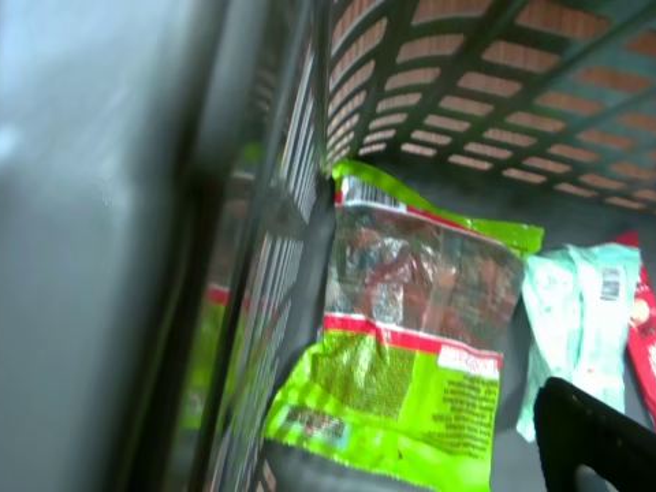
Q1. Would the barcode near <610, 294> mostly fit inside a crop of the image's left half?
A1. No.

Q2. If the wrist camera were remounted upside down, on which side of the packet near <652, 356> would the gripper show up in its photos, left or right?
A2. Right.

